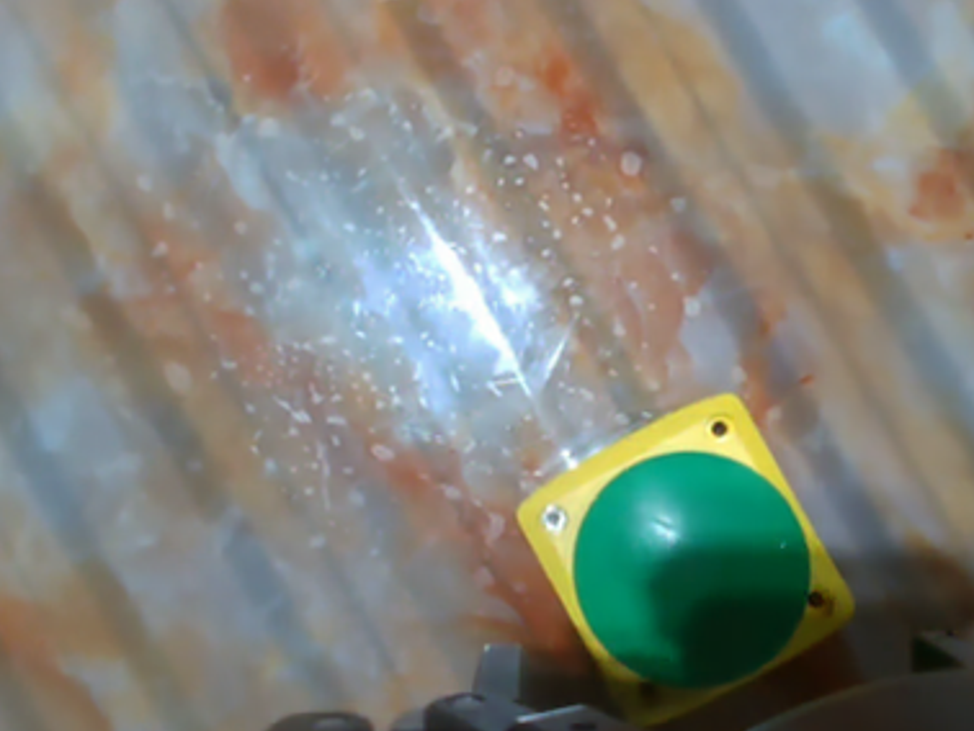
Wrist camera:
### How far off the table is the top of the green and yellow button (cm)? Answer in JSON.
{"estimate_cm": 8.8}

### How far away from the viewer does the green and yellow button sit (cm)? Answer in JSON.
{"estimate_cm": 29.6}

